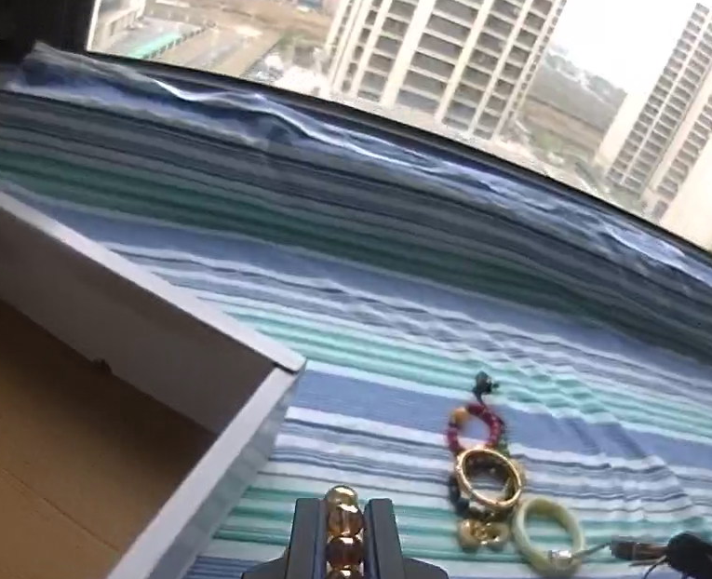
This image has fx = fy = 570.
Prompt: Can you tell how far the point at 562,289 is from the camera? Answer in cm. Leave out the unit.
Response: 79.6

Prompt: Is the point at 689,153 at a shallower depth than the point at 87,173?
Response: No

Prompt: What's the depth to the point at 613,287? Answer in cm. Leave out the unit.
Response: 80.8

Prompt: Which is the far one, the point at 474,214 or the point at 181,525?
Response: point at 474,214

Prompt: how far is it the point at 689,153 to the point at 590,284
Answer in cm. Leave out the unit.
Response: 36.6

